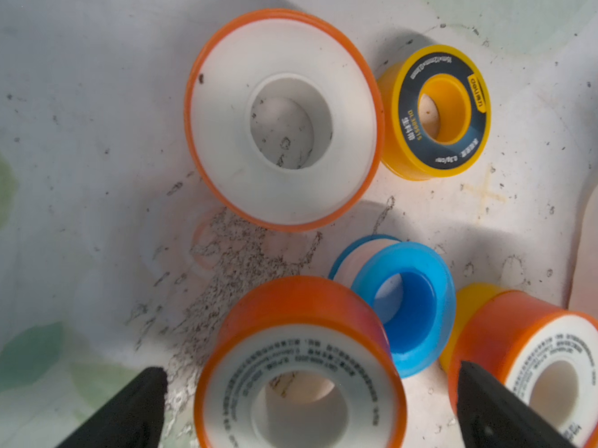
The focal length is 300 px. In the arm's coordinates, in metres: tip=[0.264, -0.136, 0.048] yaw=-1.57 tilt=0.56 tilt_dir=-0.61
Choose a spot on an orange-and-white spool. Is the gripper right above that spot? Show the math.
Orange-and-white spool: pixel (299, 326)
Going straight down, the gripper lands at: (309, 368)
Offset right in the picture ≈ -0.003 m
Offset up in the picture ≈ 0.013 m
Picture right, in the arm's axes = (cos(yaw), sin(yaw)) = (cos(-1.57), sin(-1.57)) = (0.001, -1.000)
Picture up, in the arm's axes = (-sin(yaw), cos(yaw)) = (1.000, 0.001)
Move = offset right * picture right + offset up * picture up = -0.003 * (0.001, -1.000) + 0.013 * (1.000, 0.001) = (0.013, 0.003) m
Goal = tip + move = (0.264, -0.136) + (0.013, 0.003) = (0.277, -0.133) m
Distance to move = sqrt(0.013^2 + 0.003^2) = 0.013 m
Lined up (within 0.02 m)? 0.013 < 0.02, so yes
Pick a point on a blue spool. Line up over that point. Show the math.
Blue spool: pixel (419, 326)
Going straight down, the gripper lands at: (309, 368)
Offset right in the picture ≈ 0.061 m
Offset up in the picture ≈ -0.005 m (as if seen from straight overhead; perspective puts the point's pixel above the landing spot)
Picture right, in the arm's axes = (cos(yaw), sin(yaw)) = (cos(-1.57), sin(-1.57)) = (0.001, -1.000)
Picture up, in the arm's axes = (-sin(yaw), cos(yaw)) = (1.000, 0.001)
Move = offset right * picture right + offset up * picture up = 0.061 * (0.001, -1.000) + (-0.005) * (1.000, 0.001) = (-0.005, -0.061) m
Goal = tip + move = (0.264, -0.136) + (-0.005, -0.061) = (0.259, -0.197) m
Distance to move = sqrt((-0.005)^2 + (-0.061)^2) = 0.061 m
Already lined up (within 0.02 m)? 0.061 >= 0.02, so no
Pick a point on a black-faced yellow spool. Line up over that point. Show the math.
Black-faced yellow spool: pixel (437, 74)
Going straight down, the gripper lands at: (309, 368)
Offset right in the picture ≈ 0.066 m
Offset up in the picture ≈ 0.100 m
Picture right, in the arm's axes = (cos(yaw), sin(yaw)) = (cos(-1.57), sin(-1.57)) = (0.001, -1.000)
Picture up, in the arm's axes = (-sin(yaw), cos(yaw)) = (1.000, 0.001)
Move = offset right * picture right + offset up * picture up = 0.066 * (0.001, -1.000) + 0.100 * (1.000, 0.001) = (0.100, -0.066) m
Goal = tip + move = (0.264, -0.136) + (0.100, -0.066) = (0.364, -0.202) m
Distance to move = sqrt(0.100^2 + (-0.066)^2) = 0.120 m
Already lined up (within 0.02 m)? 0.120 >= 0.02, so no
